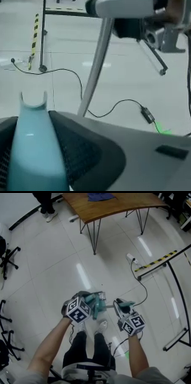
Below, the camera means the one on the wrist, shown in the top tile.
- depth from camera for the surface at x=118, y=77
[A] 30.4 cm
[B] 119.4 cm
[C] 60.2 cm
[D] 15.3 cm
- B
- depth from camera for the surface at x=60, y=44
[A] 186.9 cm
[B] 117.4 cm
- B
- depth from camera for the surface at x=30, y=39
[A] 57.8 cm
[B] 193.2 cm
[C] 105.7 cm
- C
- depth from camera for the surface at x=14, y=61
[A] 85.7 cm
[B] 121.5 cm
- A
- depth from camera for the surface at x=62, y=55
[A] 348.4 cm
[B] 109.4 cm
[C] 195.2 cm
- B
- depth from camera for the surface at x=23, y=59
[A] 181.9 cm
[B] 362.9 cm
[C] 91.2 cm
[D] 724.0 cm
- C
